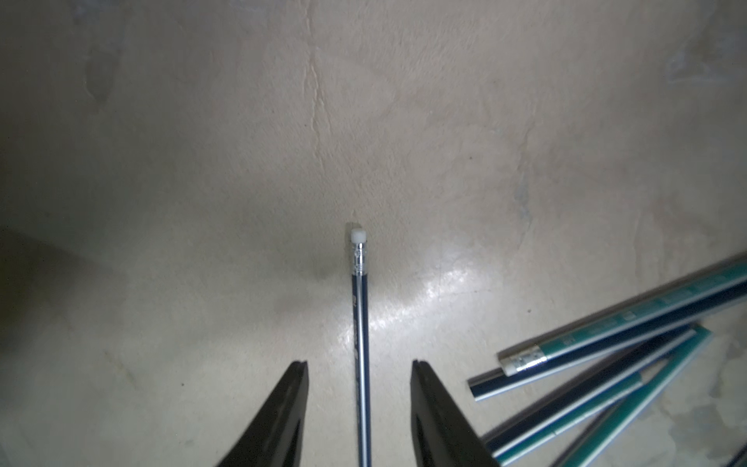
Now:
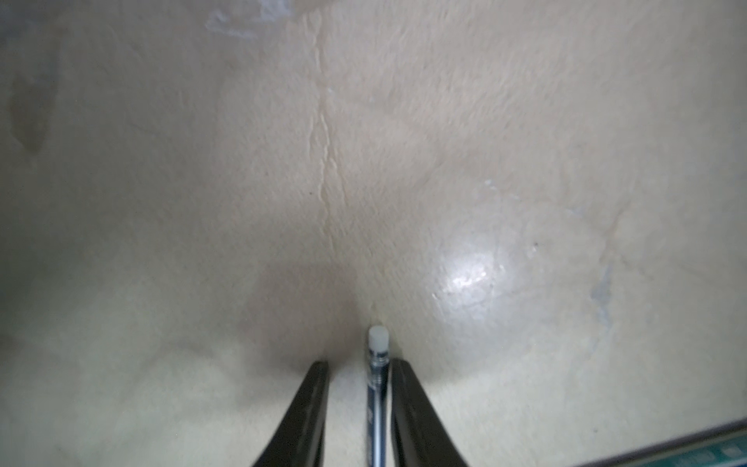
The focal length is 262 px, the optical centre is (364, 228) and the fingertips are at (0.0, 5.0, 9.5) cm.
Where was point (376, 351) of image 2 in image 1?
[358, 243]
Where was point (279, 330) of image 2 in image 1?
[284, 237]
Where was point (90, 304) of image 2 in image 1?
[138, 222]
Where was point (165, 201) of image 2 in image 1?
[198, 136]
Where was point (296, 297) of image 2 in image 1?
[296, 208]
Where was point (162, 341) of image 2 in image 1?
[193, 251]
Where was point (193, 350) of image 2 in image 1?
[217, 258]
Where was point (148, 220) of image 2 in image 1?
[185, 151]
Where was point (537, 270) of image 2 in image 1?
[473, 178]
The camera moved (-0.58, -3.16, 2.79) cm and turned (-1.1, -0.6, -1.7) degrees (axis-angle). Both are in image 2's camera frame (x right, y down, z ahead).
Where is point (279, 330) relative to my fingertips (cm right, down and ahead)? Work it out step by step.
In image 1: (284, 237)
Lens distortion: small
Corrected for the turn = (284, 237) rotated by (1.1, 0.6, 1.7) degrees = (287, 230)
Parallax in y = 230 - 330 = -100 px
Pixels from centre = 230 - 228 = 2 px
Depth = (focal length * move down - pixels from centre * move ahead) / parallax = (262 * (-3.16) - 2 * 2.79) / (-100) = (-827.92 - 5.58) / (-100) = -833.5 / (-100) = 8.3 cm
Right of the camera = (x - centre x) * depth / focal length = (279 - 364) * 8.3 / 262 = -2.7 cm
Down from the camera = (y - centre y) * depth / focal length = (330 - 228) * 8.3 / 262 = 3.2 cm
Offset = (right, down, depth) - fingertips = (-2.7, 3.2, 8.3) - (0.0, 5.0, 9.5) = (-2.7, -1.8, -1.2) cm
Between the fingers? no
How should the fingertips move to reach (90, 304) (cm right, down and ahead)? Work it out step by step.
In image 1: (138, 222)
Lens distortion: small
Corrected for the turn = (138, 222) rotated by (1.1, 0.6, 1.7) degrees = (143, 210)
Parallax in y = 210 - 304 = -94 px
Pixels from centre = 210 - 228 = -18 px
Depth = (focal length * move down - pixels from centre * move ahead) / parallax = (262 * (-3.16) - (-18) * 2.79) / (-94) = (-827.92 - (-50.22)) / (-94) = -777.7 / (-94) = 8.3 cm
Right of the camera = (x - centre x) * depth / focal length = (90 - 364) * 8.3 / 262 = -8.7 cm
Down from the camera = (y - centre y) * depth / focal length = (304 - 228) * 8.3 / 262 = 2.4 cm
Offset = (right, down, depth) - fingertips = (-8.7, 2.4, 8.3) - (0.0, 5.0, 9.5) = (-8.7, -2.6, -1.2) cm
Between the fingers? no
